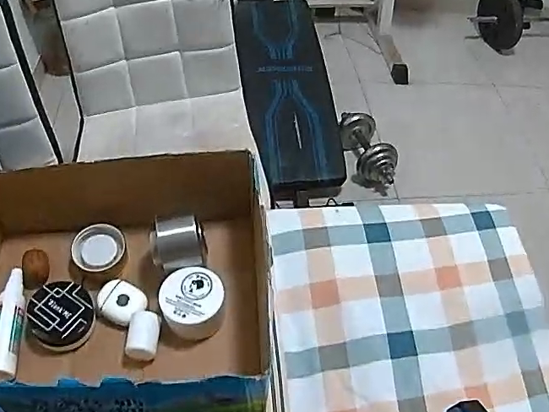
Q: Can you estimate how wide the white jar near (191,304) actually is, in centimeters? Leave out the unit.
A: 6.6
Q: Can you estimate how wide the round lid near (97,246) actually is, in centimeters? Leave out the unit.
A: 6.4
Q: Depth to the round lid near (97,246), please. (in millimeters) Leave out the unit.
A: 573
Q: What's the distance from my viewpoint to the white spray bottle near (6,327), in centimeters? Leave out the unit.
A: 51.2
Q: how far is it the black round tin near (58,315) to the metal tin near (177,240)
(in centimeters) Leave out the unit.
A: 14.7
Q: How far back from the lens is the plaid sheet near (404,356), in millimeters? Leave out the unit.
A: 493
